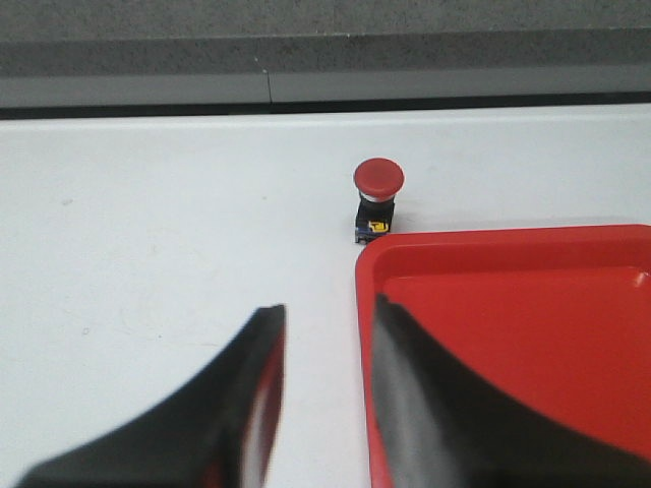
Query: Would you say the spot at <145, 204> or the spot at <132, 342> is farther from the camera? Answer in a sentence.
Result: Of the spot at <145, 204> and the spot at <132, 342>, the more distant from the viewpoint is the spot at <145, 204>.
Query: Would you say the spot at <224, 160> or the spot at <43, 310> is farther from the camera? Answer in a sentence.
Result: Of the spot at <224, 160> and the spot at <43, 310>, the more distant from the viewpoint is the spot at <224, 160>.
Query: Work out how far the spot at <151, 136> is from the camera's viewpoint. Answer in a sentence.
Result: The distance between the lens and the spot at <151, 136> is 52 cm.
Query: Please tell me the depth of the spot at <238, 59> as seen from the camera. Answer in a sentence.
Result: Judging by eye, the spot at <238, 59> is 48 cm from the camera.
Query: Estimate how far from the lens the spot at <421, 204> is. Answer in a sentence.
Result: Along the camera's viewing axis, the spot at <421, 204> is 46 cm out.
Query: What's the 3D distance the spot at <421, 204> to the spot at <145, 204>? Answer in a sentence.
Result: The straight-line distance between the spot at <421, 204> and the spot at <145, 204> is 25 cm.
